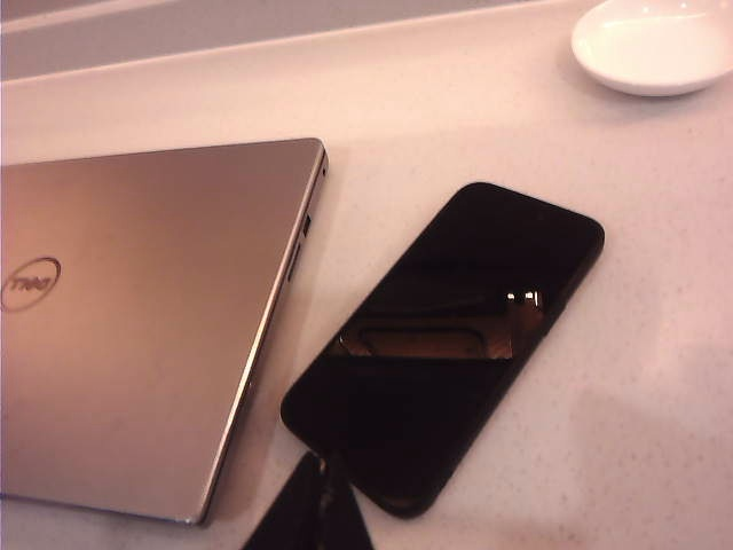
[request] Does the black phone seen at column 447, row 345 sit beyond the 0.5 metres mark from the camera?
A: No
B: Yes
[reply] A
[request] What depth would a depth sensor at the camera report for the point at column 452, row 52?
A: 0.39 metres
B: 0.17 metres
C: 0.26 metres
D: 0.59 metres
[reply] A
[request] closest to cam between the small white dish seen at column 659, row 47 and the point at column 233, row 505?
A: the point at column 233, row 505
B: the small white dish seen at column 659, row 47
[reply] A
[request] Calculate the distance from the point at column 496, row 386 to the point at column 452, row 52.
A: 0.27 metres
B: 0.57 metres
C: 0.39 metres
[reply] A
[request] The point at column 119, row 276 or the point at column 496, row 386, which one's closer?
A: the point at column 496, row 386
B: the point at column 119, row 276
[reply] A
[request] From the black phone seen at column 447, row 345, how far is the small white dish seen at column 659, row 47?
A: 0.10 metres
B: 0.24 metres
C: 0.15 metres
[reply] B
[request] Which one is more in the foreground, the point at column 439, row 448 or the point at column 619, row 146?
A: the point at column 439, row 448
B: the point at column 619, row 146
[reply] A
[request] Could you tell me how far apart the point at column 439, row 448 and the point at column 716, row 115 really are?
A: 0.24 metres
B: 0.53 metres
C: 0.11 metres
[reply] A
